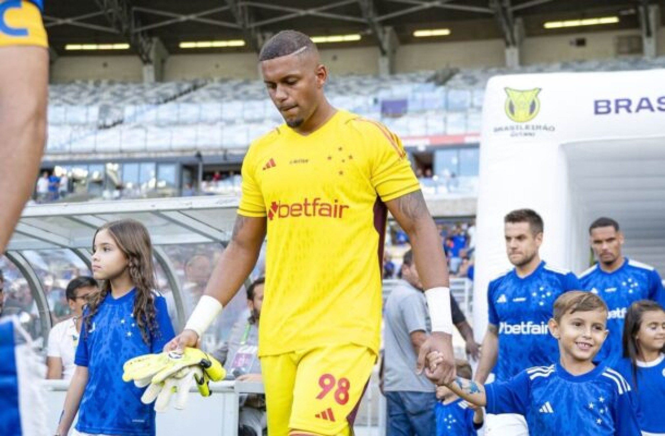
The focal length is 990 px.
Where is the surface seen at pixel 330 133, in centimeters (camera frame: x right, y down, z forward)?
(-1, -31, 363)

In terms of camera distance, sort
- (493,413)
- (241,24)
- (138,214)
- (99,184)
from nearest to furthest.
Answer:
(493,413) → (138,214) → (99,184) → (241,24)

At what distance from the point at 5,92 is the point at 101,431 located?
3036 mm

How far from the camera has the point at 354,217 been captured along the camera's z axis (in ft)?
11.7

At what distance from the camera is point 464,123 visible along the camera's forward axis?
36.6m

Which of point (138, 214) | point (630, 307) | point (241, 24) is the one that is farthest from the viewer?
point (241, 24)

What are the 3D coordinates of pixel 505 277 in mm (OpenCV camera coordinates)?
(1065, 368, 6117)

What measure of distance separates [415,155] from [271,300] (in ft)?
110

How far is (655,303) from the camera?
5.98 m

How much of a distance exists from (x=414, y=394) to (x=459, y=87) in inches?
1356

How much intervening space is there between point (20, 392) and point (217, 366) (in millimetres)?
1696

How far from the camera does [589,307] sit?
4566 mm

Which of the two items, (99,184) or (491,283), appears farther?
(99,184)

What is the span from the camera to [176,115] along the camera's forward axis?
4044cm

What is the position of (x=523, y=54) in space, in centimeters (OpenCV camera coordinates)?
(858, -733, 4459)

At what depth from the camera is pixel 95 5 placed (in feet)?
150

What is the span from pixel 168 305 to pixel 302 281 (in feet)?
11.8

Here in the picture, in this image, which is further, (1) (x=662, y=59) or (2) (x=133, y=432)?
(1) (x=662, y=59)

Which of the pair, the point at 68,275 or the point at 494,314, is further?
the point at 68,275

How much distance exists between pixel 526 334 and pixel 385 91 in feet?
116

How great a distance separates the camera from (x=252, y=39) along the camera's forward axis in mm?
46375

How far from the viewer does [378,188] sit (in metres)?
3.62

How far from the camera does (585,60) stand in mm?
42844
